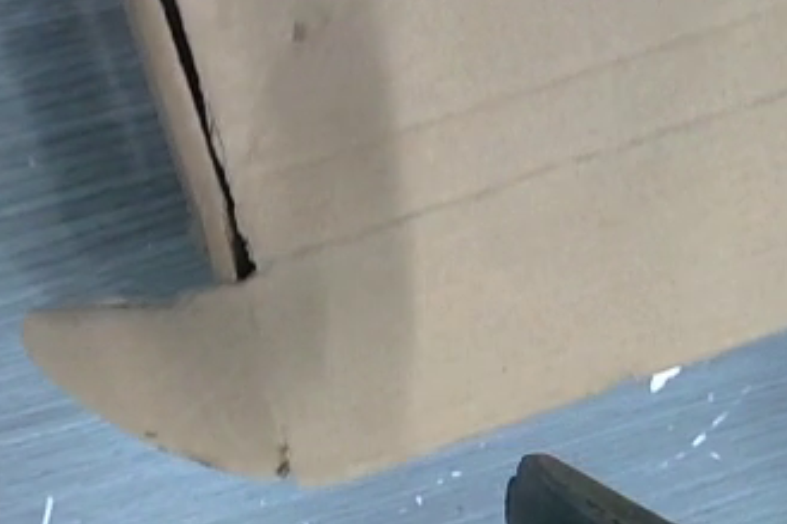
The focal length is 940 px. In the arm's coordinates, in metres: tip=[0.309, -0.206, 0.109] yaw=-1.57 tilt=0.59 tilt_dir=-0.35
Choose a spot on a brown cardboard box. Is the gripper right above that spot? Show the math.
Brown cardboard box: pixel (570, 82)
Where the gripper would land: (159, 296)
Offset right in the image ≈ 0.070 m
Offset up in the image ≈ 0.056 m
Image right, in the arm's axes = (cos(yaw), sin(yaw)) = (cos(-1.57), sin(-1.57)) = (0.001, -1.000)
Image up, in the arm's axes = (-sin(yaw), cos(yaw)) = (1.000, 0.001)
Move = offset right × image right + offset up × image up = 0.070 × (0.001, -1.000) + 0.056 × (1.000, 0.001) = (0.056, -0.070) m
New position = tip + move = (0.309, -0.206) + (0.056, -0.070) = (0.365, -0.276) m
Length of the move = √(0.056² + (-0.070)²) = 0.090 m
Lined up (within 0.02 m)? 0.090 ≥ 0.02, so no
